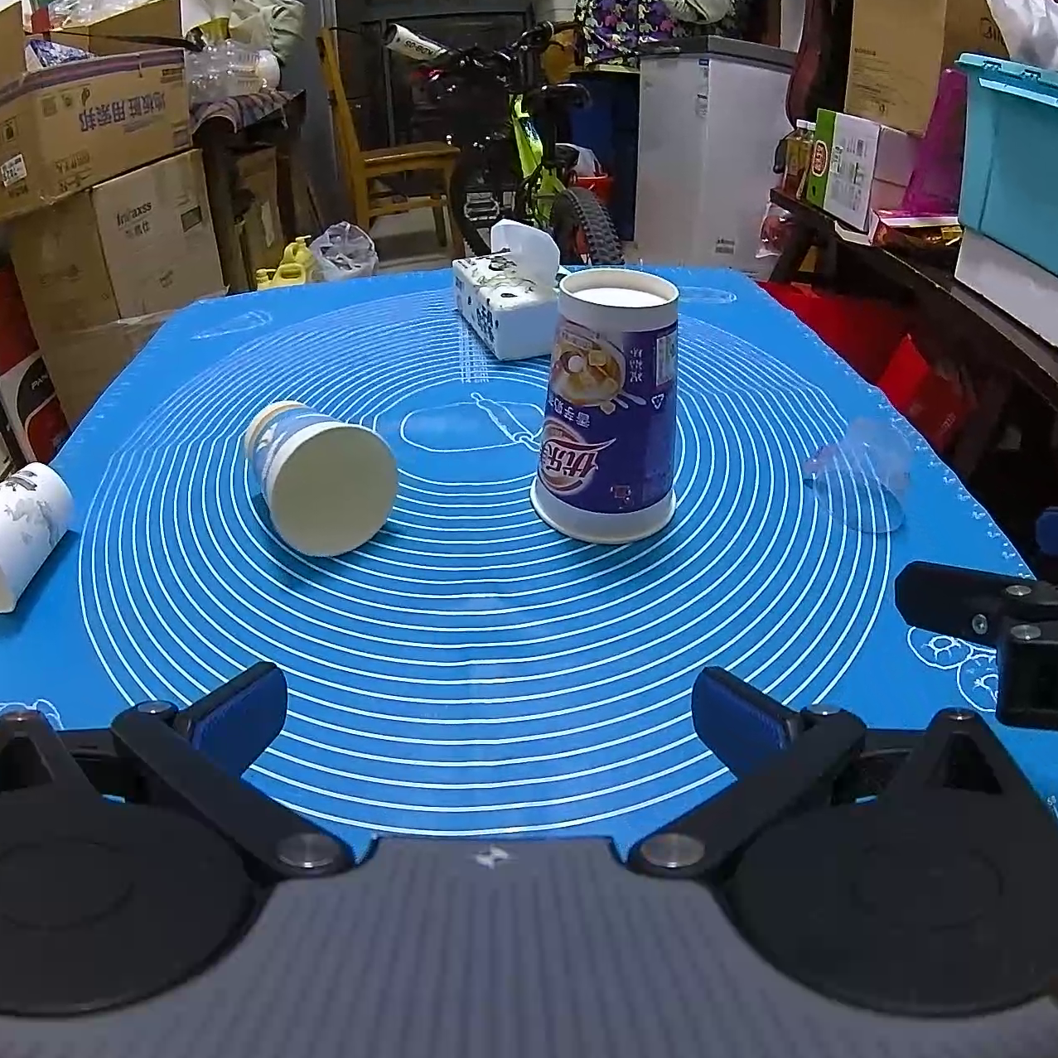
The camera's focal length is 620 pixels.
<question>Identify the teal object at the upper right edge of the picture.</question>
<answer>It is a teal plastic storage bin with a lid.</answer>
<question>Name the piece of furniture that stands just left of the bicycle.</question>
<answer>A wooden chair.</answer>
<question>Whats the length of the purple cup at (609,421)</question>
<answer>13.9 centimeters</answer>
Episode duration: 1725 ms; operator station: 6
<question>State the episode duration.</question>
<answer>1725 ms</answer>
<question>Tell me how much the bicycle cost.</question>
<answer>Can't tell from the photo.</answer>
